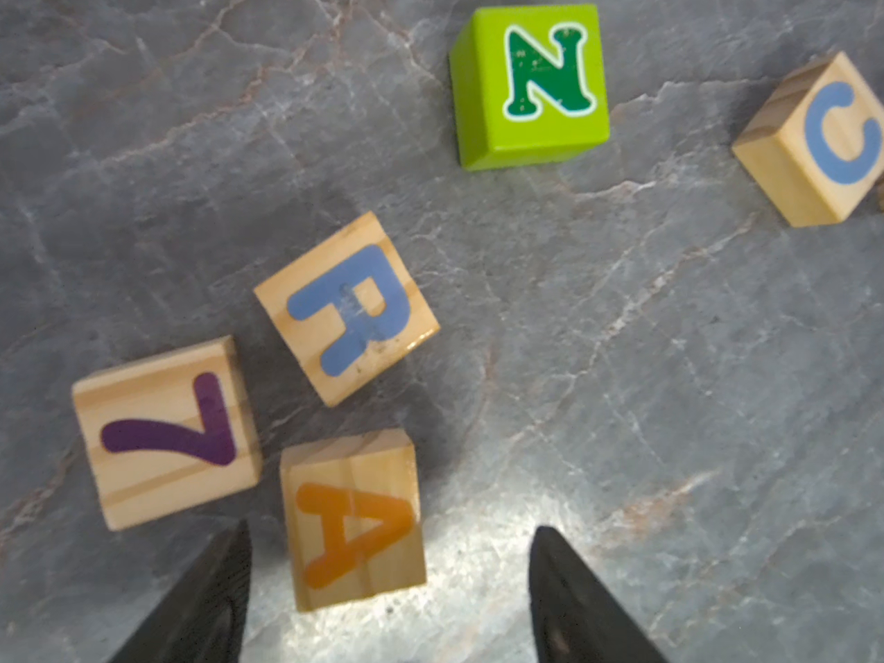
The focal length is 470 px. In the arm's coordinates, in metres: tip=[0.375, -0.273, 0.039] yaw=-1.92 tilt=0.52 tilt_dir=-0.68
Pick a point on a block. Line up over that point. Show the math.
Block: pixel (822, 138)
Where the gripper would land: (369, 544)
Gap right in the image ≈ 0.116 m
Gap up in the image ≈ 0.087 m
Image right, in the arm's axes = (cos(yaw), sin(yaw)) = (cos(-1.92), sin(-1.92)) = (-0.342, -0.940)
Image up, in the arm's axes = (-sin(yaw), cos(yaw)) = (0.940, -0.342)
Move = gap right * image right + gap up * image up = 0.116 * (-0.342, -0.940) + 0.087 * (0.940, -0.342) = (0.042, -0.139) m
New position = tip + move = (0.375, -0.273) + (0.042, -0.139) = (0.417, -0.412) m
Length of the move = sqrt(0.042^2 + (-0.139)^2) = 0.145 m
Lined up already (within 0.02 m)? 0.145 >= 0.02, so no
